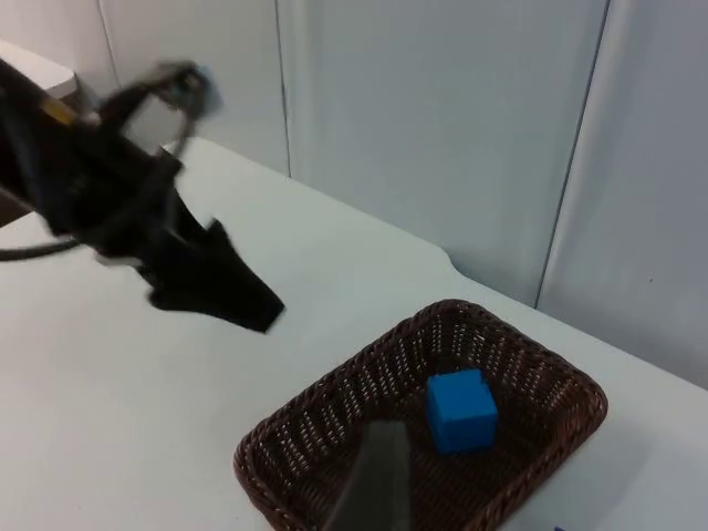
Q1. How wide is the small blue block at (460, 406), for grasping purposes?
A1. About 2.5 in, judging by the image.

